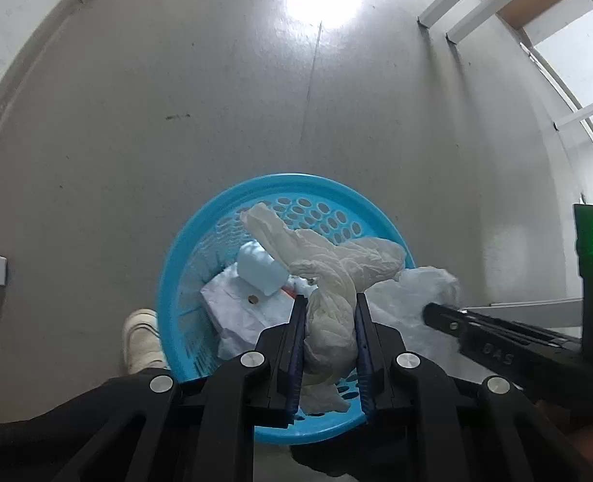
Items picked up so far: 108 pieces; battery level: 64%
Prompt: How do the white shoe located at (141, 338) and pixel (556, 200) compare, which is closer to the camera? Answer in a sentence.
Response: The white shoe located at (141, 338) is nearer the lens.

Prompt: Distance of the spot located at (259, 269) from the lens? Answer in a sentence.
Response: That's 40.9 centimeters.

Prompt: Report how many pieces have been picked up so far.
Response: 108 pieces

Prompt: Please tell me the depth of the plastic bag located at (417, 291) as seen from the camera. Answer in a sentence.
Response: I'd say 21.9 centimeters.

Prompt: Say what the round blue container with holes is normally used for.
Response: Holding rubbish or other items

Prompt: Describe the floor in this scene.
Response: It is a smooth, grey floor with a slight shine.

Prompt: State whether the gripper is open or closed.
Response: The gripper is partly closed, with crumpled white material between its fingers.

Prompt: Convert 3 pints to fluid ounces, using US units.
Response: 48 fluid ounces

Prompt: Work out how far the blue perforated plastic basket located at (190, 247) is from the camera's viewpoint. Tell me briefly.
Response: About 25.8 centimeters.

